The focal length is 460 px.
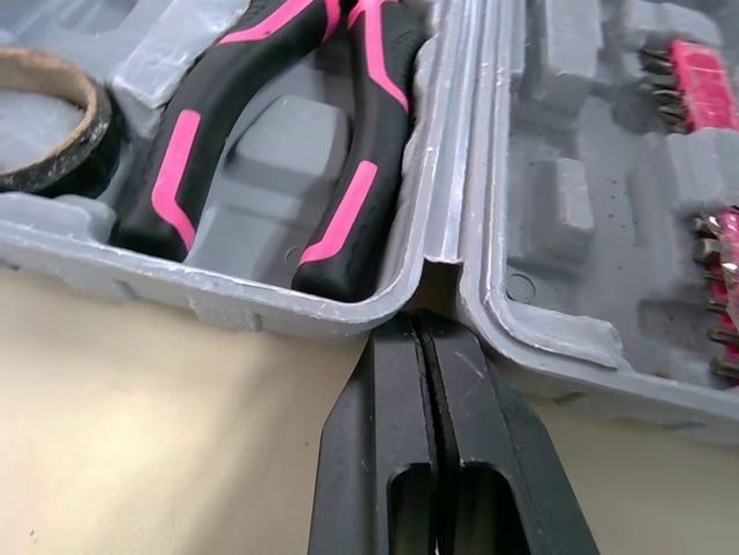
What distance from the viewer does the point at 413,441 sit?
0.195 feet

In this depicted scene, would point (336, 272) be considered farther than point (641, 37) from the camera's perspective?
No

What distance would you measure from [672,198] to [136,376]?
13.3cm

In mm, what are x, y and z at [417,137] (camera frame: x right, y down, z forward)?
(11, -31, 102)

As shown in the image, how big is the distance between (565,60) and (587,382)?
0.10 meters

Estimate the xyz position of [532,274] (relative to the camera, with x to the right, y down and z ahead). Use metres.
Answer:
(0.039, -0.001, 0.110)

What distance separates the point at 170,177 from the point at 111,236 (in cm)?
1.6

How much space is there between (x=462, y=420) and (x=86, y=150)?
0.09 metres

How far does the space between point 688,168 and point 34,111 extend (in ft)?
0.51

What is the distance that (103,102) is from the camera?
0.10m

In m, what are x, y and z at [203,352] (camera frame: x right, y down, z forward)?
(-0.036, 0.016, 0.099)

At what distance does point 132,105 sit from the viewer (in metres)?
0.10

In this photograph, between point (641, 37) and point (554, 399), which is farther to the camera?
point (641, 37)

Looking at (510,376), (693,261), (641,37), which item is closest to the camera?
(510,376)

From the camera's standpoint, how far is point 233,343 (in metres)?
0.10

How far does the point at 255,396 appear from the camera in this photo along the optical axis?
0.10m

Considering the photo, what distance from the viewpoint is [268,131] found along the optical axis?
0.11 metres

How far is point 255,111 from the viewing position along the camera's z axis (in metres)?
0.12

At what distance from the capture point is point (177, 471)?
0.09 metres

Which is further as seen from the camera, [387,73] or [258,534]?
[387,73]

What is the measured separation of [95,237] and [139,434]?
4.0 cm

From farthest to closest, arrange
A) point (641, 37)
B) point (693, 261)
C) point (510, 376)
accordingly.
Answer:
point (641, 37)
point (693, 261)
point (510, 376)

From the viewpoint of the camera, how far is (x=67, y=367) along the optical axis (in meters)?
0.10
